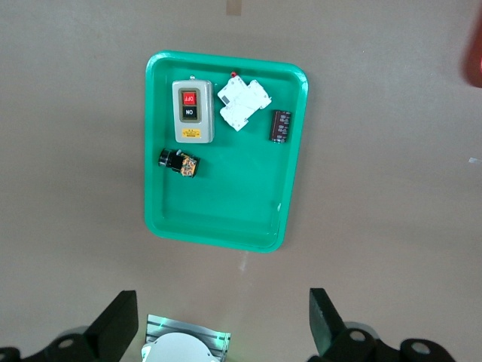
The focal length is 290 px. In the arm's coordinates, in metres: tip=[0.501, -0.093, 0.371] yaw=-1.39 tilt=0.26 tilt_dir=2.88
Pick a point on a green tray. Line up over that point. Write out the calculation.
Green tray: at (226, 203)
Spot straight below the gripper: (261, 151)
Offset right in the image: about -0.066 m
Offset up in the image: about -0.099 m
Image right, in the arm's axes = (cos(yaw), sin(yaw)) = (cos(-1.39), sin(-1.39)) = (0.180, -0.984)
Image up, in the arm's axes = (-sin(yaw), cos(yaw)) = (0.984, 0.180)
Move = offset right * image right + offset up * image up = -0.066 * (0.180, -0.984) + (-0.099) * (0.984, 0.180) = (-0.109, 0.047) m
Target = tip + move = (0.501, -0.093) + (-0.109, 0.047) = (0.392, -0.046) m
Length of the move = sqrt((-0.109)^2 + 0.047^2) = 0.119 m
Lined up to begin with (within 0.02 m)? 0.119 >= 0.02, so no
